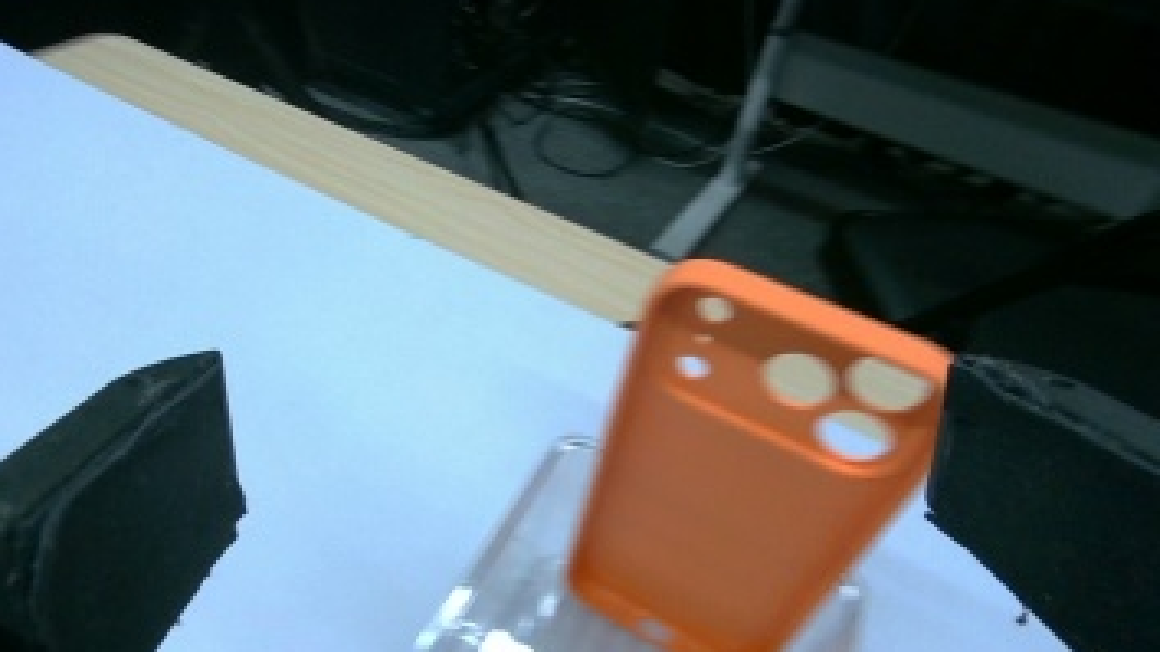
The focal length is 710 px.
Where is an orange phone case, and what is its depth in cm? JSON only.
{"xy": [771, 437], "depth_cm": 18.9}
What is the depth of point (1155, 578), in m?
0.06
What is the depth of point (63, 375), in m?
0.32
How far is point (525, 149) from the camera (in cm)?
174.5
